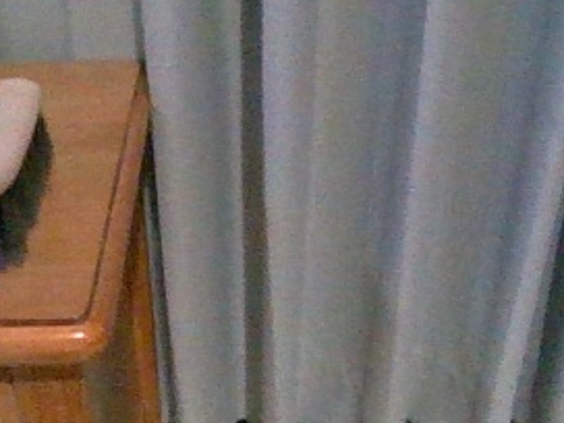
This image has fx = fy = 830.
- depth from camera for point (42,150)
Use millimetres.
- around 590 millimetres
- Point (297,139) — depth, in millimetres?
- around 740 millimetres
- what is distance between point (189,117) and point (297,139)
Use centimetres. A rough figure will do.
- around 10 centimetres
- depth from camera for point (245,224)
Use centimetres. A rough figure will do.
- around 84 centimetres
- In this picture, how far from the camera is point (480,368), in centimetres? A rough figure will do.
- around 92 centimetres
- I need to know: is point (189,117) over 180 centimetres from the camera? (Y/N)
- N
